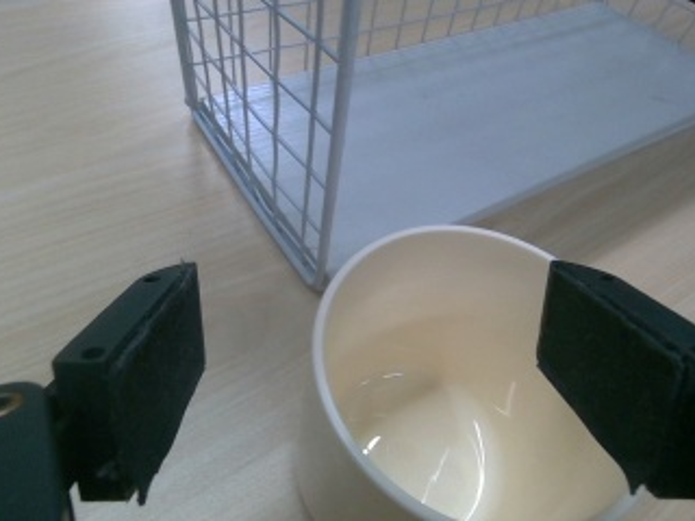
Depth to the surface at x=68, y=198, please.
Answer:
approx. 241 mm
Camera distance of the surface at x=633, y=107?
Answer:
approx. 335 mm
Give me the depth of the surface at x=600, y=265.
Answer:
approx. 261 mm
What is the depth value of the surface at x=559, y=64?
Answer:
approx. 362 mm
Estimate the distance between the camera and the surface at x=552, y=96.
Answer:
approx. 332 mm
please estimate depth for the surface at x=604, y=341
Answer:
approx. 81 mm
